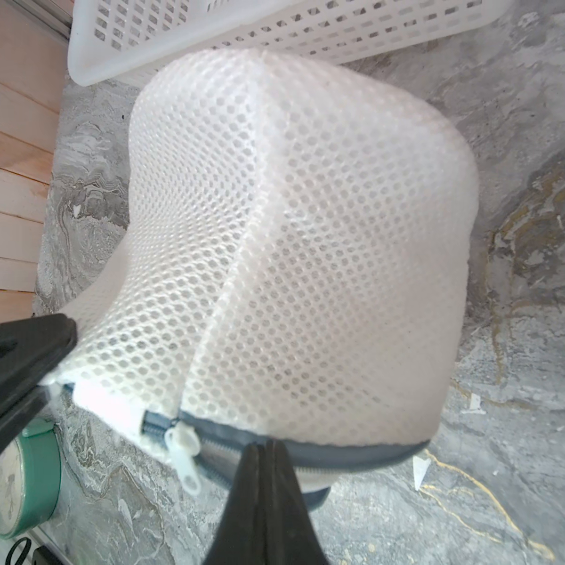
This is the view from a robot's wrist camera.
how much distance between gripper fingers and the basket at (349,24)
Give it in cm. Answer in a sentence.
The basket at (349,24) is 22.4 cm away.
